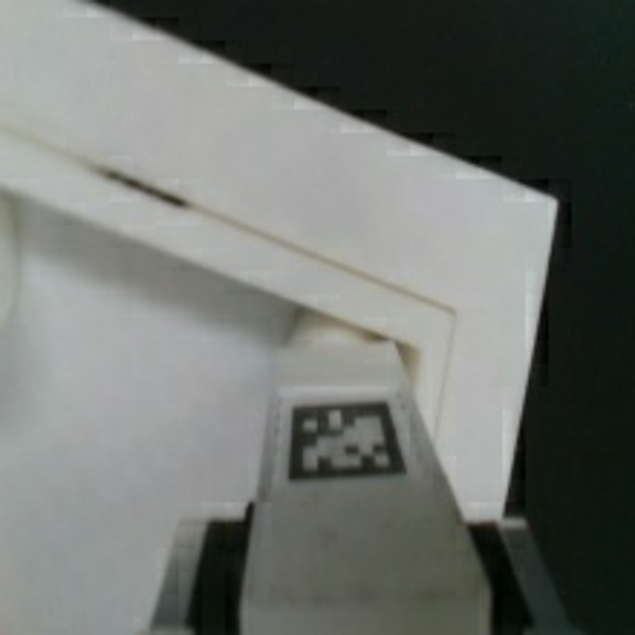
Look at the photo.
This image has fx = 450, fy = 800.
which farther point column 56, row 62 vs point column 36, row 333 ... Point column 36, row 333
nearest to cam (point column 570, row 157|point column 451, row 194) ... Point column 451, row 194
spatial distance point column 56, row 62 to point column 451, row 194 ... 99 mm
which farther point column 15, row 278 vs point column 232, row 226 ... Point column 15, row 278
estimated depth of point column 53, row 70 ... 113 mm
